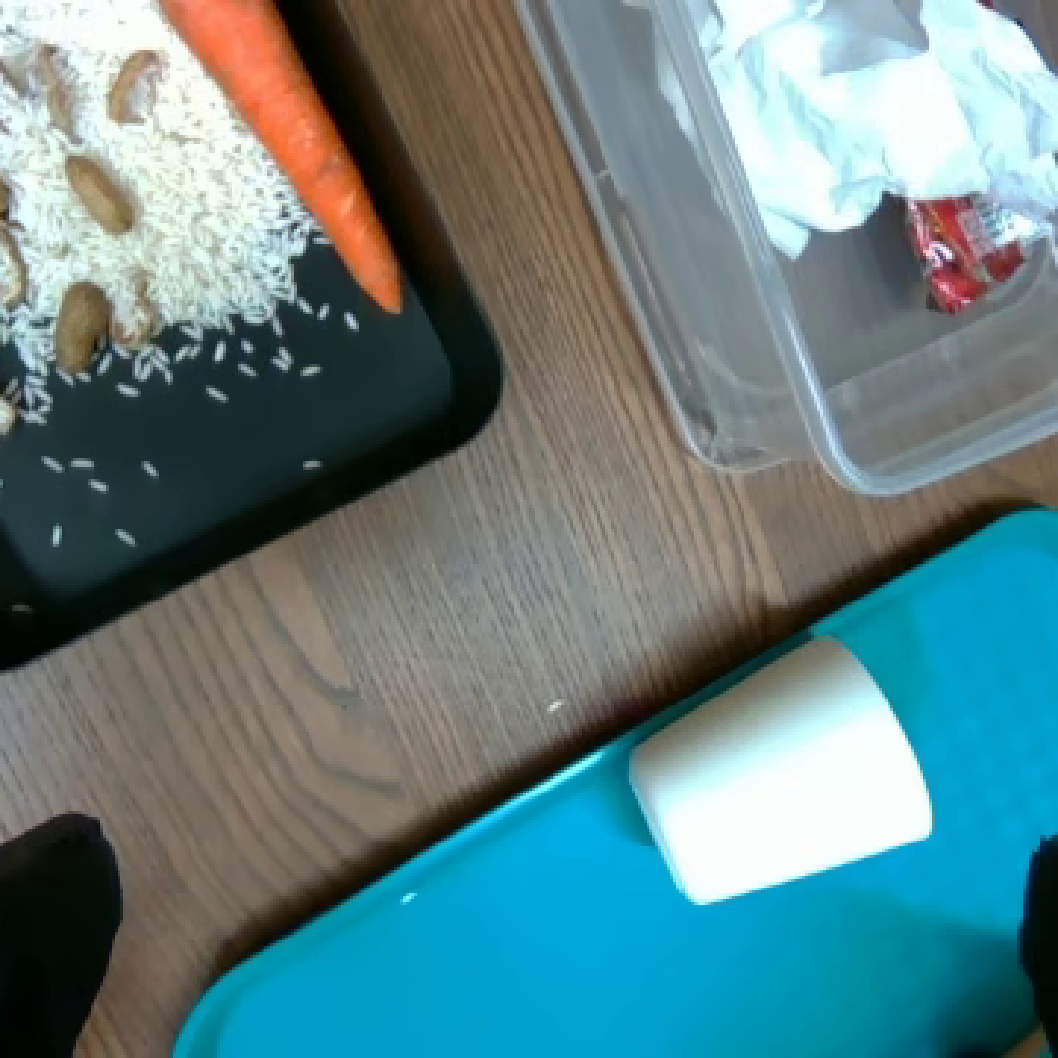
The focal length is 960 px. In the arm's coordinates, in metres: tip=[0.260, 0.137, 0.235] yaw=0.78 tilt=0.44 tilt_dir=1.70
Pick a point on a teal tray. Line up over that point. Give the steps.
Teal tray: at (527, 944)
Spot straight below the gripper: (371, 553)
Offset right in the image ≈ 0.055 m
Offset up in the image ≈ -0.150 m
Image right, in the arm's axes = (cos(yaw), sin(yaw)) = (cos(0.78), sin(0.78)) = (0.711, 0.703)
Image up, in the arm's axes = (-sin(yaw), cos(yaw)) = (-0.703, 0.711)
Move = offset right · image right + offset up · image up = 0.055 · (0.711, 0.703) + (-0.150) · (-0.703, 0.711) = (0.145, -0.068) m
Goal = tip + move = (0.260, 0.137) + (0.145, -0.068) = (0.405, 0.069) m
Length of the move = √(0.145² + (-0.068)²) = 0.160 m
Already lined up (within 0.02 m)? 0.160 ≥ 0.02, so no
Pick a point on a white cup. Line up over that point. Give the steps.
White cup: at (777, 780)
Spot straight below the gripper: (371, 553)
Offset right in the image ≈ 0.128 m
Offset up in the image ≈ -0.073 m
Image right, in the arm's axes = (cos(yaw), sin(yaw)) = (cos(0.78), sin(0.78)) = (0.711, 0.703)
Image up, in the arm's axes = (-sin(yaw), cos(yaw)) = (-0.703, 0.711)
Move = offset right · image right + offset up · image up = 0.128 · (0.711, 0.703) + (-0.073) · (-0.703, 0.711) = (0.142, 0.038) m
Goal = tip + move = (0.260, 0.137) + (0.142, 0.038) = (0.402, 0.175) m
Length of the move = √(0.142² + 0.038²) = 0.147 m
Already lined up (within 0.02 m)? 0.147 ≥ 0.02, so no
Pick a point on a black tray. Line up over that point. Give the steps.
Black tray: at (271, 456)
Spot straight below the gripper: (371, 553)
Offset right in the image ≈ -0.032 m
Offset up in the image ≈ 0.033 m
Image right, in the arm's axes = (cos(yaw), sin(yaw)) = (cos(0.78), sin(0.78)) = (0.711, 0.703)
Image up, in the arm's axes = (-sin(yaw), cos(yaw)) = (-0.703, 0.711)
Move = offset right · image right + offset up · image up = -0.032 · (0.711, 0.703) + 0.033 · (-0.703, 0.711) = (-0.046, 0.001) m
Goal = tip + move = (0.260, 0.137) + (-0.046, 0.001) = (0.214, 0.138) m
Length of the move = √((-0.046)² + 0.001²) = 0.046 m
Already lined up (within 0.02 m)? 0.046 ≥ 0.02, so no
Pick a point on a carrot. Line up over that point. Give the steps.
Carrot: at (254, 63)
Spot straight below the gripper: (371, 553)
Offset right in the image ≈ -0.034 m
Offset up in the image ≈ 0.148 m
Image right, in the arm's axes = (cos(yaw), sin(yaw)) = (cos(0.78), sin(0.78)) = (0.711, 0.703)
Image up, in the arm's axes = (-sin(yaw), cos(yaw)) = (-0.703, 0.711)
Move = offset right · image right + offset up · image up = -0.034 · (0.711, 0.703) + 0.148 · (-0.703, 0.711) = (-0.128, 0.081) m
Goal = tip + move = (0.260, 0.137) + (-0.128, 0.081) = (0.132, 0.218) m
Length of the move = √((-0.128)² + 0.081²) = 0.151 m
Already lined up (within 0.02 m)? 0.151 ≥ 0.02, so no
